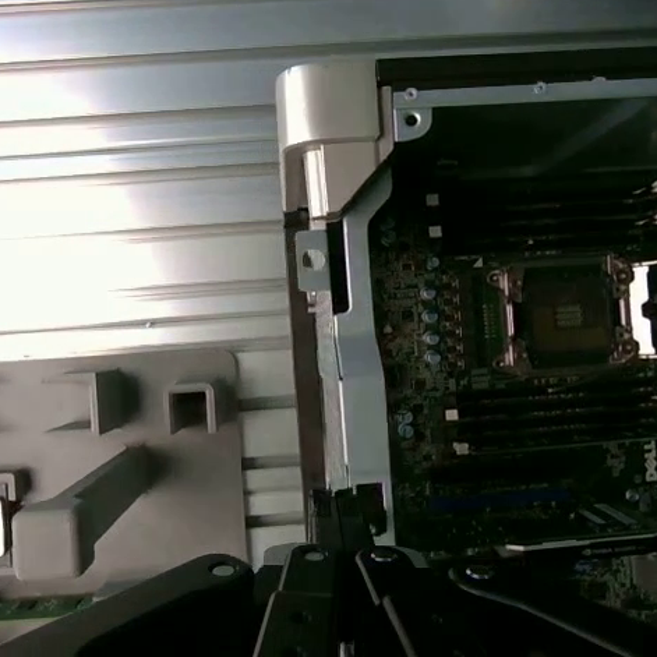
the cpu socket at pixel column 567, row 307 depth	14.1 inches.
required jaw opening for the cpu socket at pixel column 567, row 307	3.3 inches.
